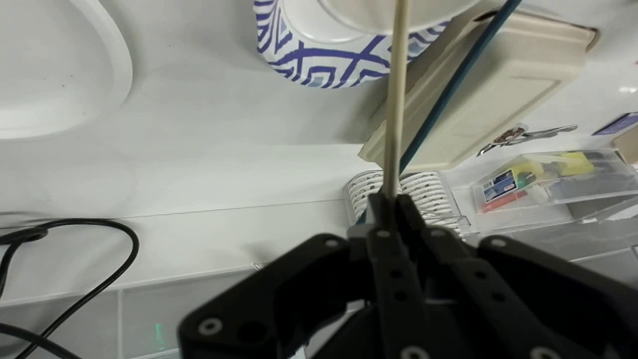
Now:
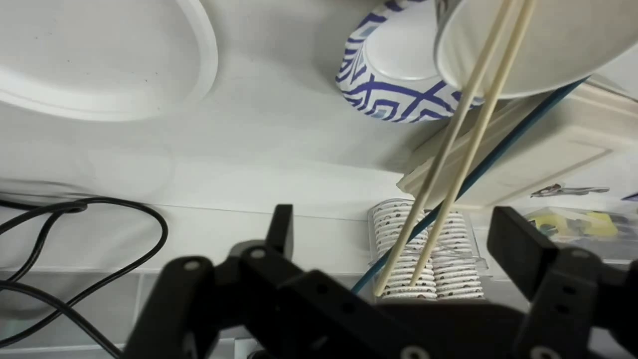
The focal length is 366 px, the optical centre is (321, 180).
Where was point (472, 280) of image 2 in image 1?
hidden
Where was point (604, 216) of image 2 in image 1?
[578, 154]
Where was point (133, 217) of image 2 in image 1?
[100, 234]
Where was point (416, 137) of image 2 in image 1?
[369, 103]
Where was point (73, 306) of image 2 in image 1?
[48, 336]
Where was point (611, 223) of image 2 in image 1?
[586, 160]
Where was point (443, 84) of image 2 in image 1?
[378, 40]
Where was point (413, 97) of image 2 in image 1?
[350, 59]
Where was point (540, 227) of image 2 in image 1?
[517, 175]
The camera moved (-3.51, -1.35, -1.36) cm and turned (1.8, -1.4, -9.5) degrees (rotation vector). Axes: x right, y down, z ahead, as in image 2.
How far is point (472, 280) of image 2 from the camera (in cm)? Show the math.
Match in image 1: hidden, so can't triangulate
Depth by eye ≈ 62.6 cm
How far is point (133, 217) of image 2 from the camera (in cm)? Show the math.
Match in image 1: (100, 234)
Lens distortion: small
Corrected for the turn = (100, 234) rotated by (-1.8, 1.4, 9.5) degrees = (105, 209)
Disparity in x = 105 - 133 = -28 px
Pixels from centre = 105 - 321 = -216 px
Depth = (focal length · move right - pixels from centre · move ahead) / disparity = (366 · (-3.51) - (-216) · (-1.36)) / (-28) = (-1284.66 - 293.76) / (-28) = -1578.42 / (-28) = 56.4 cm
